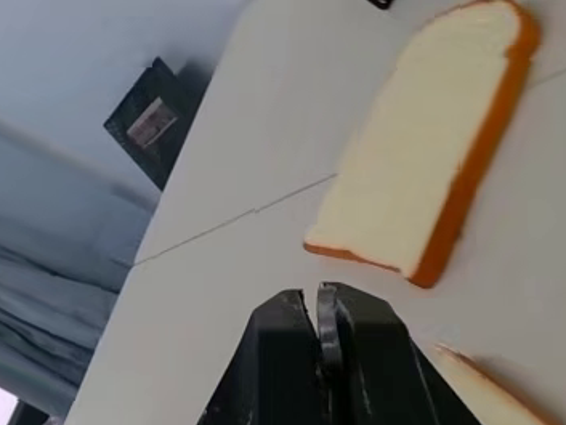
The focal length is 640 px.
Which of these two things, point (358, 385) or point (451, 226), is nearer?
point (358, 385)

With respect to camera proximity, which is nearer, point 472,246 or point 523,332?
point 523,332

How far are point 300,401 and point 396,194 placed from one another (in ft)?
0.76

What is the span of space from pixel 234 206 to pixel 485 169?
0.29m

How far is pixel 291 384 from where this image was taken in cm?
7.0

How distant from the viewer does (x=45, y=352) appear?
1.34 meters

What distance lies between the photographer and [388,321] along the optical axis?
80 mm

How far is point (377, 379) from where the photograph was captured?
0.07 m

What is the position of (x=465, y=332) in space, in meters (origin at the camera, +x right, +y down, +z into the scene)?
(0.065, 0.043, 0.228)

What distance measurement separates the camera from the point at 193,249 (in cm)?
57.0

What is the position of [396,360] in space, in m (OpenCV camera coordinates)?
(0.013, 0.017, 0.074)

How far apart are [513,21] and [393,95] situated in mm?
77

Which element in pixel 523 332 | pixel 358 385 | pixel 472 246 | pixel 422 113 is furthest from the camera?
pixel 422 113

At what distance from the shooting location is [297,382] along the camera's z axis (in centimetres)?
7.0

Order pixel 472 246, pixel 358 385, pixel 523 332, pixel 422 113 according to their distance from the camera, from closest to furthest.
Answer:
pixel 358 385 → pixel 523 332 → pixel 472 246 → pixel 422 113

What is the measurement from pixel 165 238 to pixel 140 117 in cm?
62.5

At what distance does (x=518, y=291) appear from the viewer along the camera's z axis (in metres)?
0.22

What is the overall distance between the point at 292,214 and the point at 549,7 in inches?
7.57

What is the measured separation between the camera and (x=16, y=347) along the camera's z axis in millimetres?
1337

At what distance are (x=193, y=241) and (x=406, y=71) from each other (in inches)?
11.75

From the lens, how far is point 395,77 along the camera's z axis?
0.35 m

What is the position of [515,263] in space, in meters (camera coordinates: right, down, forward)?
(0.081, 0.018, 0.226)
